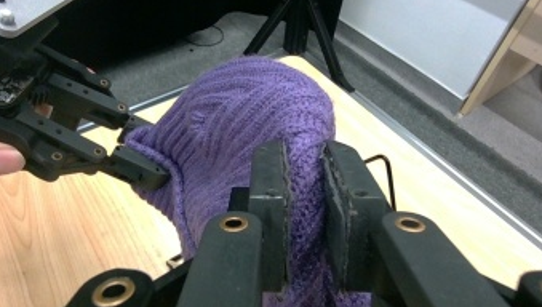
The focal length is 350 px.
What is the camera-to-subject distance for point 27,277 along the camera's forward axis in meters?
0.35

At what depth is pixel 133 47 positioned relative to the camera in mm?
1435

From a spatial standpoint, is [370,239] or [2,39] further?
[2,39]

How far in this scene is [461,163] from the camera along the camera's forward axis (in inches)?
49.67

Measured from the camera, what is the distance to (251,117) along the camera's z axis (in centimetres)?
13.2

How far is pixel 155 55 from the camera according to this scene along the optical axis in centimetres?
155.8

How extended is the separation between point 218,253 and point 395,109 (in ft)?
4.88

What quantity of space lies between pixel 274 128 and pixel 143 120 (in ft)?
0.49

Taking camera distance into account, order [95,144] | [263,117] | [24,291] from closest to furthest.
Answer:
1. [263,117]
2. [95,144]
3. [24,291]

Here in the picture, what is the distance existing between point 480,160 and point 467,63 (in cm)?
37.1

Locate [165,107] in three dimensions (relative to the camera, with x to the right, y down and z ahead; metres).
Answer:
(-0.157, -0.068, 0.519)

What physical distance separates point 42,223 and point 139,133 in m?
0.26

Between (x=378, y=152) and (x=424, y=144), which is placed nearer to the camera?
(x=378, y=152)

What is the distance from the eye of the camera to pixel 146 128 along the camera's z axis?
0.23 metres

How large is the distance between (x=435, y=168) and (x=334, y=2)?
1077mm

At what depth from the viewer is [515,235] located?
16.11 inches

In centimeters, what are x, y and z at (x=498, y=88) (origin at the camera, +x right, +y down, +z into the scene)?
(96.8, -27.7, 146.1)

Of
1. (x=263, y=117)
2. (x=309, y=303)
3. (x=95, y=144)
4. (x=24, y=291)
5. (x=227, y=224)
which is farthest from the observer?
(x=24, y=291)

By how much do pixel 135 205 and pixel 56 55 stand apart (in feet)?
0.76

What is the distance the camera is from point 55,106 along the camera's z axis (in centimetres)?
22.3

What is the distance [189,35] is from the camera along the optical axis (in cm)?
168.1

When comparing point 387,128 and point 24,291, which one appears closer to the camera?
point 24,291

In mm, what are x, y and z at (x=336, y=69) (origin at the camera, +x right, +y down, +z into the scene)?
(277, -356, 1461)
